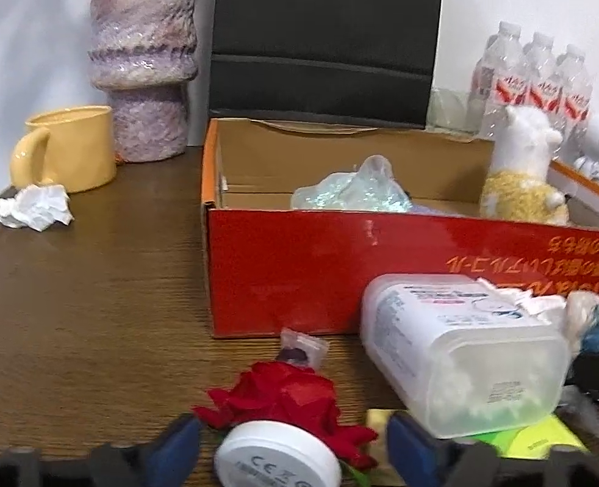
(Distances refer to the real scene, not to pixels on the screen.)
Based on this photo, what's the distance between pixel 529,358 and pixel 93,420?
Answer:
Roughly 18 centimetres
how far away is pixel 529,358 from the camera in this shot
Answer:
Roughly 15 centimetres
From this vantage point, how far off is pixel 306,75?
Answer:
Roughly 50 centimetres
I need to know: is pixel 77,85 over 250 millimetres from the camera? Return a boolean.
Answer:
True
